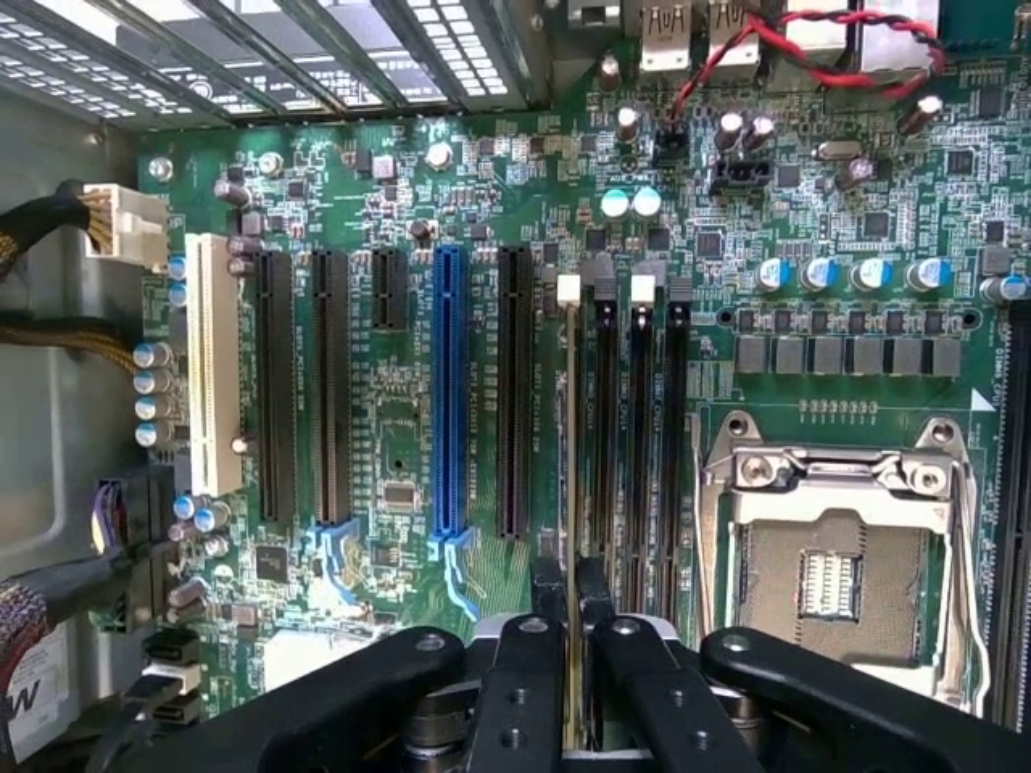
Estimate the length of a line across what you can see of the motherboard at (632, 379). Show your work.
Physical size ≈ 27.0 cm
Endpoints: (140, 382), (1005, 378)
Size in pixels = sqrt((1005 - 140)^2 + (382 - 378)^2) = 865 px
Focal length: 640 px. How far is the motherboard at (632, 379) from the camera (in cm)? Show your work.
Depth = focal length * physical size / size in pixels = 640 * 27.0 / 865 = 20.0 cm
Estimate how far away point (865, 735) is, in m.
0.081
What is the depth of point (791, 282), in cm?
18.5
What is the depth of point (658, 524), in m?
0.195
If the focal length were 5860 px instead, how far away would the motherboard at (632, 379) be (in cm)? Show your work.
Depth = focal length * physical size / size in pixels = 5860 * 27.0 / 865 = 182.9 cm
